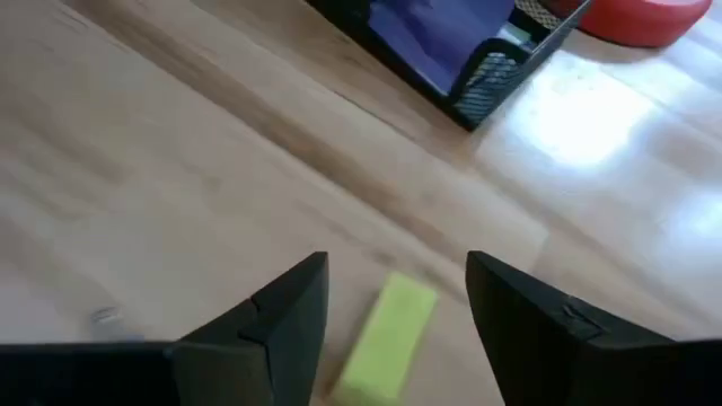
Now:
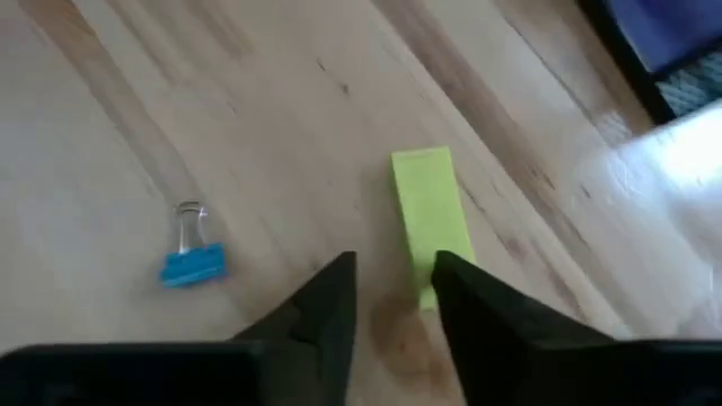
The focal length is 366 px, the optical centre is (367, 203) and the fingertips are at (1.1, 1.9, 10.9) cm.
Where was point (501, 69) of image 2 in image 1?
[343, 131]
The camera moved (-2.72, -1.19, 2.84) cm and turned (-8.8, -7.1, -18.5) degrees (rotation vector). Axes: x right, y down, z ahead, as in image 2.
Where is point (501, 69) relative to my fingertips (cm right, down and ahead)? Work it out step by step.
In image 1: (343, 131)
Lens distortion: small
Corrected for the turn = (343, 131) rotated by (8.8, 7.1, 18.5) degrees = (422, 74)
Parallax in x = 422 - 501 = -79 px
Pixels from centre = 422 - 367 = 55 px
Depth = (focal length · move right - pixels from centre · move ahead) / parallax = (366 · (-2.72) - 55 · 2.84) / (-79) = (-995.52 - 156.2) / (-79) = -1151.72 / (-79) = 14.6 cm
Right of the camera = (x - centre x) · depth / focal length = (501 - 367) · 14.6 / 366 = 5.3 cm
Down from the camera = (y - centre y) · depth / focal length = (69 - 203) · 14.6 / 366 = -5.3 cm
From the fingertips = (right, down, depth) - fingertips = (5.3, -5.3, 14.6) - (1.1, 1.9, 10.9) = (4.2, -7.2, 3.7) cm
Is that point where the fingertips would close? no
